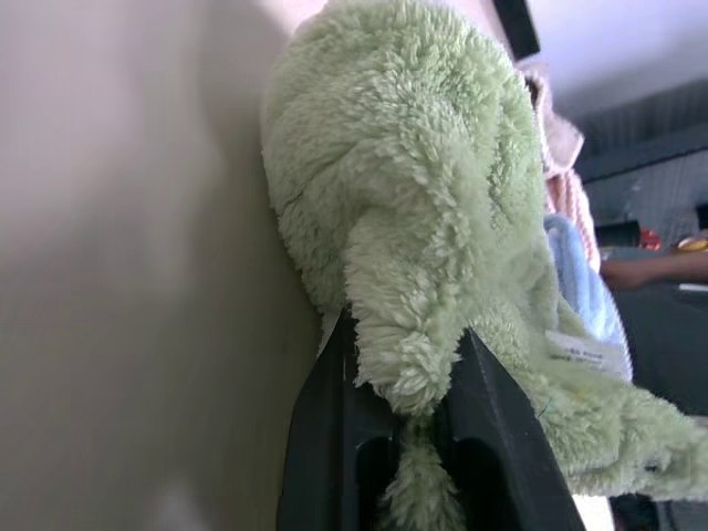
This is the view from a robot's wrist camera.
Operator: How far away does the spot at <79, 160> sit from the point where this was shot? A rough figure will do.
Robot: roughly 7 cm
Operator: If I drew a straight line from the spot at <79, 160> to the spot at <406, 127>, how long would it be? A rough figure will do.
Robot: roughly 5 cm
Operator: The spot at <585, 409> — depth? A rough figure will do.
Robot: roughly 8 cm
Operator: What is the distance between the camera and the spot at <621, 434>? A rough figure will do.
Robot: roughly 8 cm
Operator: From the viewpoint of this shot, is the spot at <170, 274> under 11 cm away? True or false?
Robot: true
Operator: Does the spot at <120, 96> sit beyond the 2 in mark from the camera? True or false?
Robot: true
